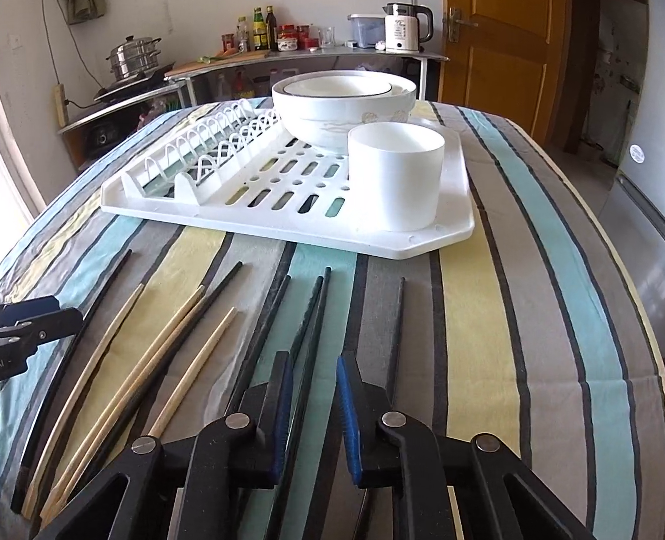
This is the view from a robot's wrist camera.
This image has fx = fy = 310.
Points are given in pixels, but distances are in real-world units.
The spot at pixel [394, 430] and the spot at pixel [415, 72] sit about 170.4 cm from each other.
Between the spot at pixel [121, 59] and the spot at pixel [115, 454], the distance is 160.0 cm.
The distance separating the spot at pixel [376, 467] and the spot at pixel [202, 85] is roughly 153.3 cm.
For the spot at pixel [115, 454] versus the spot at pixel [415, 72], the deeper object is the spot at pixel [415, 72].
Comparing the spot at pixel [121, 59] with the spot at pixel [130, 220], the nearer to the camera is the spot at pixel [130, 220].
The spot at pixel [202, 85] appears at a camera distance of 114.2 cm.
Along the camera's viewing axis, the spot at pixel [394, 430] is 7.1 cm out.
